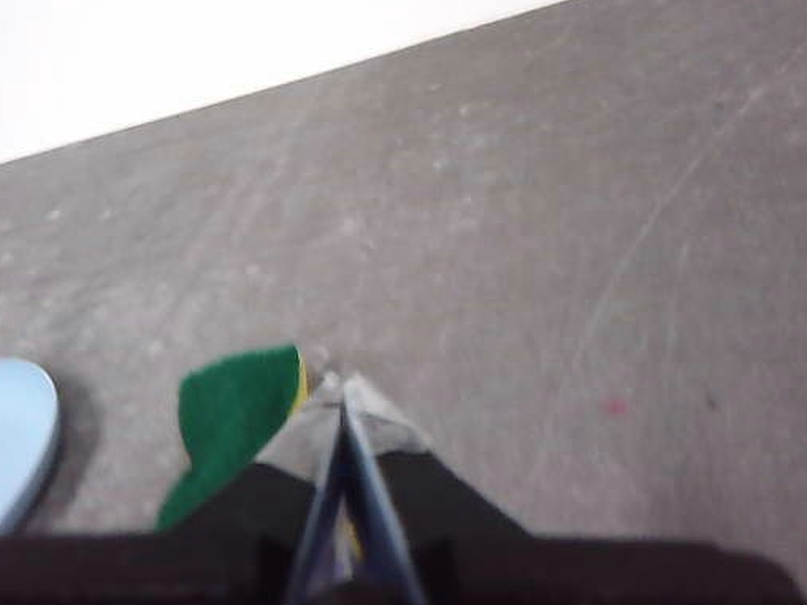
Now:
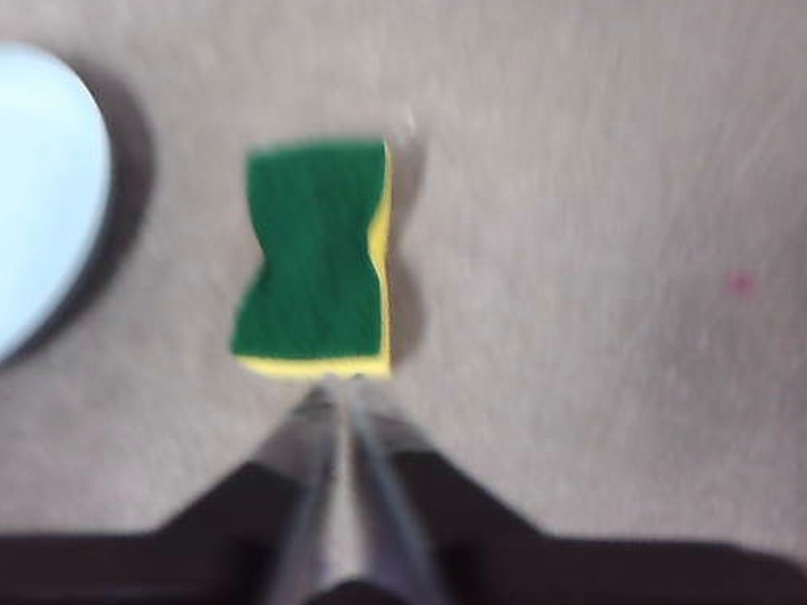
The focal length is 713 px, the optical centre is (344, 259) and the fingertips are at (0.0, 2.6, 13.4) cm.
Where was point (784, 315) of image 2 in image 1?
[655, 422]
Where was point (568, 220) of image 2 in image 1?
[462, 394]
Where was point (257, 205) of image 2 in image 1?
[187, 417]
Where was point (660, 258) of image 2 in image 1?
[543, 403]
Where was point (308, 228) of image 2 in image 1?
[231, 420]
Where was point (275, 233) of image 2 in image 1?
[202, 435]
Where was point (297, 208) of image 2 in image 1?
[222, 407]
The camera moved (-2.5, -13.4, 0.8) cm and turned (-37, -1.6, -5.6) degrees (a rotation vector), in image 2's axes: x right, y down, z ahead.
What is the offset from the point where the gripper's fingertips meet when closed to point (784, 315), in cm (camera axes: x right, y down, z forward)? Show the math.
In image 1: (655, 422)
Lens distortion: small
With the camera's turn undone = (655, 422) rotated by (37, 1.6, 5.6) degrees = (702, -26)
Shift in y = -26 - 315 = -341 px
Pixels from centre = -26 - 259 = -285 px
Depth = (focal length * move down - pixels from centre * move ahead) / shift = (713 * (-13.4) - (-285) * 0.8) / (-341) = (-9554.2 - (-228)) / (-341) = -9326.2 / (-341) = 27.3 cm
Right of the camera: about 16.7 cm
Down from the camera: about 2.2 cm
Offset = (right, down, depth) - fingertips = (16.7, 2.2, 27.3) - (0.0, 2.6, 13.4) = (16.7, -0.4, 13.9) cm
Between the fingers? no
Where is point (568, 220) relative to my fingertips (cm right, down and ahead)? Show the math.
In image 1: (462, 394)
Lens distortion: small
With the camera's turn undone = (462, 394) rotated by (37, 1.6, 5.6) degrees = (504, -79)
Shift in y = -79 - 220 = -299 px
Pixels from centre = -79 - 259 = -338 px
Depth = (focal length * move down - pixels from centre * move ahead) / shift = (713 * (-13.4) - (-338) * 0.8) / (-299) = (-9554.2 - (-270.4)) / (-299) = -9283.8 / (-299) = 31.0 cm
Right of the camera = (x - centre x) * depth / focal length = (568 - 344) * 31.0 / 713 = 9.7 cm
Down from the camera = (y - centre y) * depth / focal length = (220 - 259) * 31.0 / 713 = -1.7 cm
Offset = (right, down, depth) - fingertips = (9.7, -1.7, 31.0) - (0.0, 2.6, 13.4) = (9.7, -4.3, 17.6) cm
Between the fingers? no
